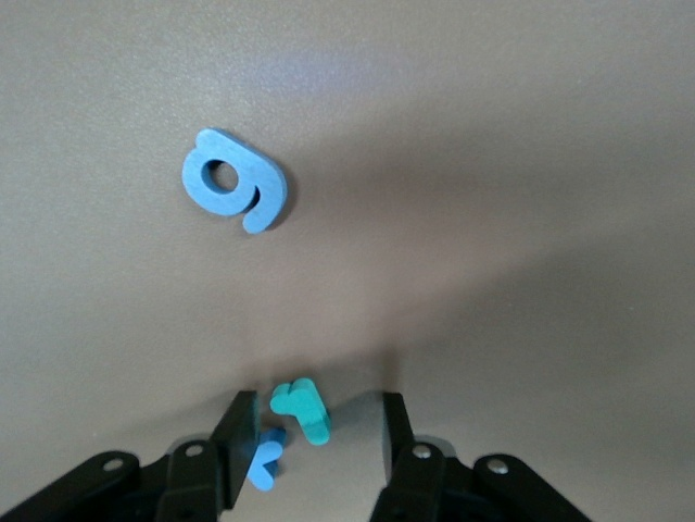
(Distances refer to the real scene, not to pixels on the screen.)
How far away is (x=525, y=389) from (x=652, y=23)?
12.7 centimetres

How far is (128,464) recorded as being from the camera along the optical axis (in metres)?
0.108

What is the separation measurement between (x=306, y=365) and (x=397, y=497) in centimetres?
7.3

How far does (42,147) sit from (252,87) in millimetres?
73

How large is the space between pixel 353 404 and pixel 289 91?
0.375ft

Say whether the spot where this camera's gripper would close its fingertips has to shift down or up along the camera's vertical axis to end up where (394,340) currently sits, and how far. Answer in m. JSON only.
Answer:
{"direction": "up", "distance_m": 0.031}

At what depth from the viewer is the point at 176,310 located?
152 mm

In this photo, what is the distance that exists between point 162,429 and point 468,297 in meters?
0.130

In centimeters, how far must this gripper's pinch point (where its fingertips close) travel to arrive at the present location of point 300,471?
2.9

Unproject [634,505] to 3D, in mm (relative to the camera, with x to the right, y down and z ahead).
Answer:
(119, 101, 175)

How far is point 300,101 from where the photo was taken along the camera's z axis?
0.434 ft

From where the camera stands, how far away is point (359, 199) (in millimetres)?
140

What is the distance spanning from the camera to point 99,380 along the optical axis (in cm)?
16.0

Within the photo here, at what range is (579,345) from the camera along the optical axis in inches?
6.07

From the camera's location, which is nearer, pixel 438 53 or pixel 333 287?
pixel 438 53

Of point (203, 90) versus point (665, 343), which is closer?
point (203, 90)

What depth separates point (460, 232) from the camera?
143 millimetres

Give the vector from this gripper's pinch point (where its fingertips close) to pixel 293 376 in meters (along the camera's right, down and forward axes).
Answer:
(-0.011, -0.017, -0.005)

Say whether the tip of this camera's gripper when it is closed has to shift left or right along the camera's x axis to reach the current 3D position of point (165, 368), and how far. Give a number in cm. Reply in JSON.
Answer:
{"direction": "left", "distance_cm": 5.9}

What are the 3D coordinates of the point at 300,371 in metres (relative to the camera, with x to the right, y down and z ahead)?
(-0.019, 0.041, 0.158)

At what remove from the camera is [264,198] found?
133mm

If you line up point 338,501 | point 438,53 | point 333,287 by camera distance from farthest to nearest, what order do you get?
point 338,501, point 333,287, point 438,53

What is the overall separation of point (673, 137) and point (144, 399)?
20.8 centimetres

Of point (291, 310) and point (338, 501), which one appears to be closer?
point (291, 310)

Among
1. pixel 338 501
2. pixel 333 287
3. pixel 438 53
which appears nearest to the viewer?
pixel 438 53

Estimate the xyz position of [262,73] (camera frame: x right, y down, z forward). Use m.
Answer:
(-0.027, -0.059, 0.130)

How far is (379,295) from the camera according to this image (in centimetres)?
14.9
